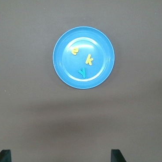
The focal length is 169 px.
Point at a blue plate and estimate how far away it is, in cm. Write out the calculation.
Location: (83, 57)
Endpoints: (52, 57), (114, 57)
Span in the image = 114 - 52 = 62 px
Real span ≈ 19.9 cm
Depth = focal length · real span / span in the image = 169 · 19.9 / 62 = 54.2 cm
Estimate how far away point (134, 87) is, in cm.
58.0
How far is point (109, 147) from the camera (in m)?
0.613
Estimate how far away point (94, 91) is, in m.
0.582
